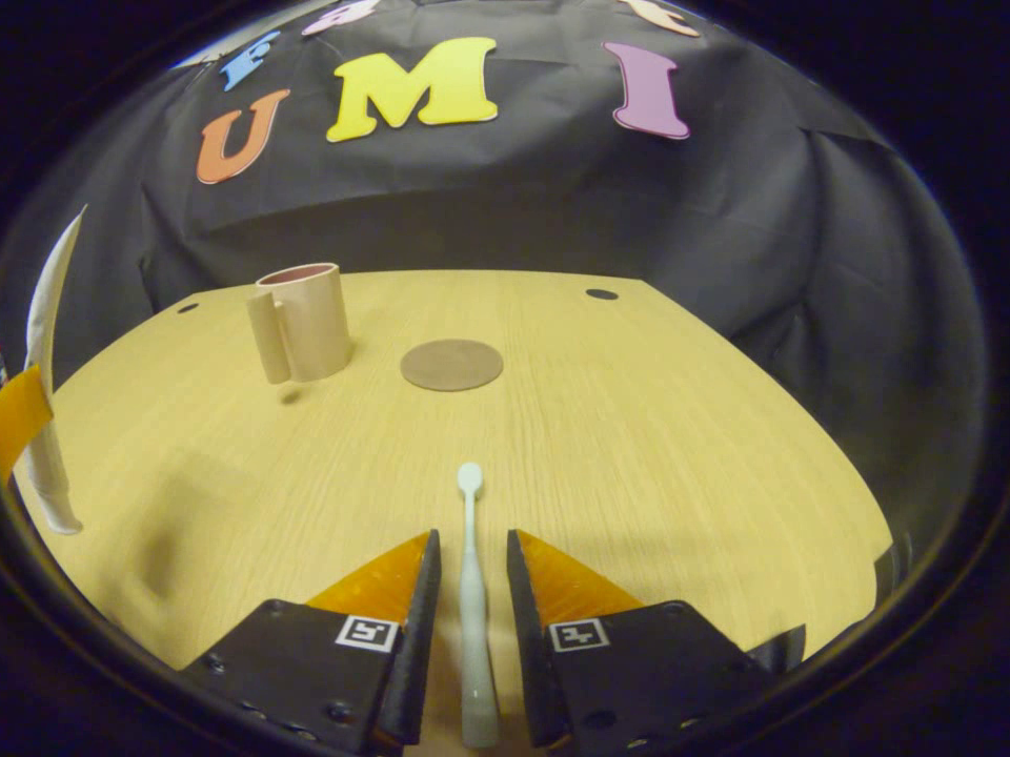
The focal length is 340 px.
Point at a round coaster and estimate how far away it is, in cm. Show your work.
Position in the image: (448, 364)
Edges: (400, 365), (502, 365)
Size in pixels = 502 - 400 = 102 px
Actual size ≈ 9.4 cm
Distance from the camera = focal length · actual size / size in pixels = 340 · 9.4 / 102 = 31.3 cm
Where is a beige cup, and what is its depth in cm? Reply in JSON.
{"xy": [298, 316], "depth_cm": 24.4}
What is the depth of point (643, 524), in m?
0.16
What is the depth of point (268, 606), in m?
0.06
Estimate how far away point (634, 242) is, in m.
0.56
